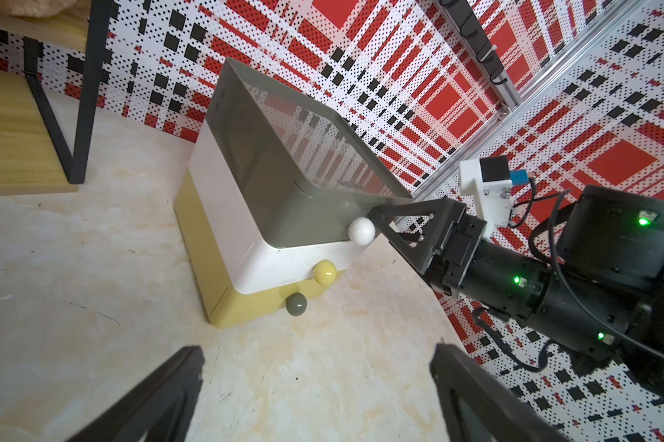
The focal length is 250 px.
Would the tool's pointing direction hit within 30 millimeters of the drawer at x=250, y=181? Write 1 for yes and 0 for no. 0
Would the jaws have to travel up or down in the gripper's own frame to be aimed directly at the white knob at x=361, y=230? Down.
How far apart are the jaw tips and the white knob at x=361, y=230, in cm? Around 17.5 centimeters.
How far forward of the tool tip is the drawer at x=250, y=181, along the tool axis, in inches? Around 6.4 inches.
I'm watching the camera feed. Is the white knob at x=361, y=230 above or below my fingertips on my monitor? Above.
